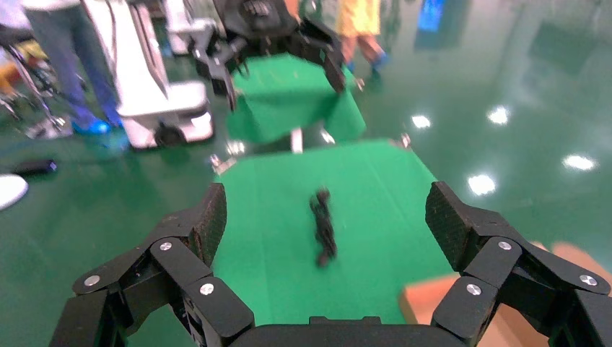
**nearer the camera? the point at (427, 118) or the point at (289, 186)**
The point at (289, 186).

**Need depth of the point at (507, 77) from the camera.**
About 2.47 m.

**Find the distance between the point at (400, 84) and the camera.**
About 2.39 m.

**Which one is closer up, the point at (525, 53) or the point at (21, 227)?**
The point at (21, 227).

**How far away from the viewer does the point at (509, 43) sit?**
About 3.02 m.

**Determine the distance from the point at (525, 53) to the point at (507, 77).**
About 0.64 m.

